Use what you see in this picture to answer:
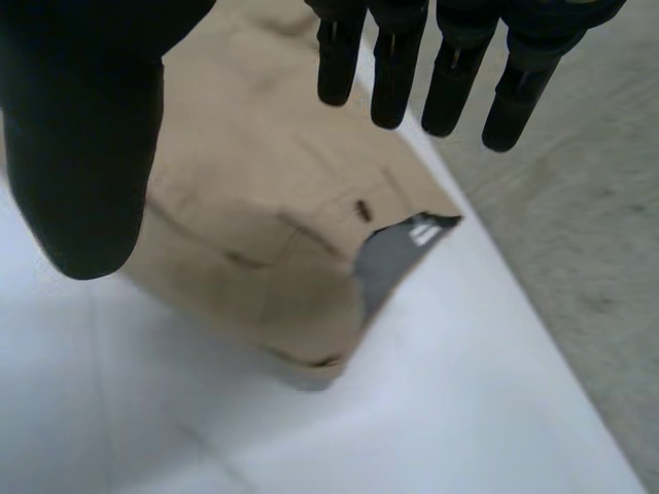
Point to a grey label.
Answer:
[396,252]

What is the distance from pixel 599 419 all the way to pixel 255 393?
19.39 inches

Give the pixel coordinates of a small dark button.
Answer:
(360, 211)

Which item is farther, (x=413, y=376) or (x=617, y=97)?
(x=617, y=97)

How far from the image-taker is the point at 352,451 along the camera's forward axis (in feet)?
0.660

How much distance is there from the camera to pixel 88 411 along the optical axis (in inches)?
5.37

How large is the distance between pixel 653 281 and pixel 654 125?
0.611 ft

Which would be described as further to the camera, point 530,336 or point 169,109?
point 530,336

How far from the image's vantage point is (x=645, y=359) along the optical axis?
0.466m

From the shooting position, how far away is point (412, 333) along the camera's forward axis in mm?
297

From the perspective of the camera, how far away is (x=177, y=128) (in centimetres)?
23.9

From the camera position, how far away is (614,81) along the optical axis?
0.510 metres

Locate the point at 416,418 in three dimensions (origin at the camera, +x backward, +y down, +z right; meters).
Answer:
(-0.247, 0.107, 0.055)

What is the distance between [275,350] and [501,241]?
1.579 feet

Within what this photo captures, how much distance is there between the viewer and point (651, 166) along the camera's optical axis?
1.567 ft

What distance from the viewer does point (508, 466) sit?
28.6 centimetres

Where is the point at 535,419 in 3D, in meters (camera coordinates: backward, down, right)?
(-0.360, 0.157, 0.188)

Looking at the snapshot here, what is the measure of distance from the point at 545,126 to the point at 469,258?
0.241 metres

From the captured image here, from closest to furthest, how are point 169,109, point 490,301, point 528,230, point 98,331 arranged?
point 98,331 → point 169,109 → point 490,301 → point 528,230
